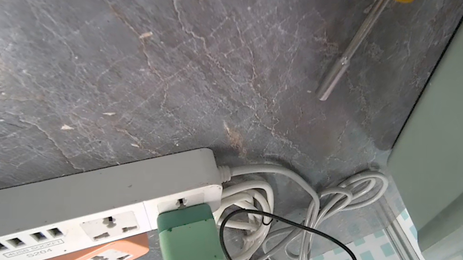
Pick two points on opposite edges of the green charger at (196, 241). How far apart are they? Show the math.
True size ≈ 4.1 cm
Edges: (161, 251), (218, 236)
Size in pixels = sqrt((218 - 161)^2 + (251 - 236)^2) = 59 px
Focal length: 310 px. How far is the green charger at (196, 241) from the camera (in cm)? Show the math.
Distance = focal length * true size / size in pixels = 310 * 4.1 / 59 = 21.5 cm
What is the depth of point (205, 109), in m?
0.204
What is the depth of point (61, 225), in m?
0.197
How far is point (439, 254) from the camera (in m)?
0.306
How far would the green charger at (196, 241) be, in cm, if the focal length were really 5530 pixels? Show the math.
Distance = focal length * true size / size in pixels = 5530 * 4.1 / 59 = 384.3 cm
